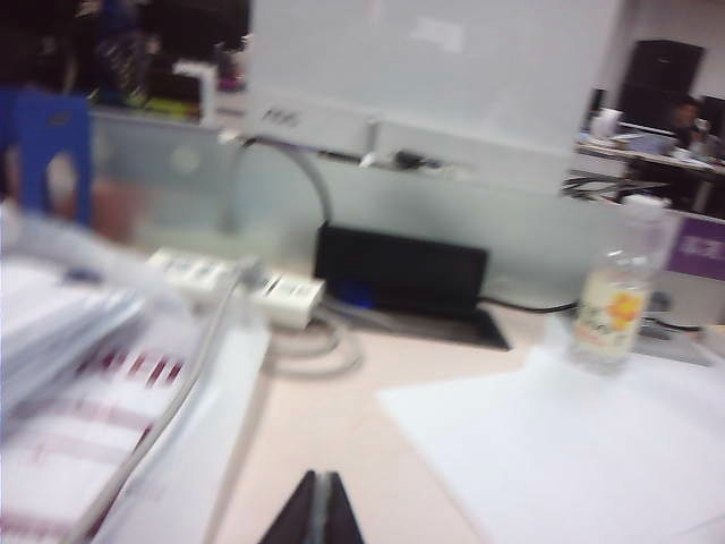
What distance is the point at column 691, row 166 from the camera at?
=> 426.6 centimetres
What is the distance between the camera and the point at column 248, row 146?
=> 65.1 centimetres
Range to the point at column 399, row 185?
=> 67.6 centimetres
Is the point at column 210, row 224 less than 40 centimetres away from where the picture was taken? Return a boolean.
=> False
distance camera the point at column 414, row 304
=> 67.8 centimetres
Quick check: how far is the point at column 248, row 146 from the point at column 210, row 224?
=> 12.0 centimetres
Report the depth value at the point at column 100, row 103.
=> 77.1 centimetres
Q: distance between the point at column 100, row 103 and the point at column 691, row 166?
=> 467.7 centimetres
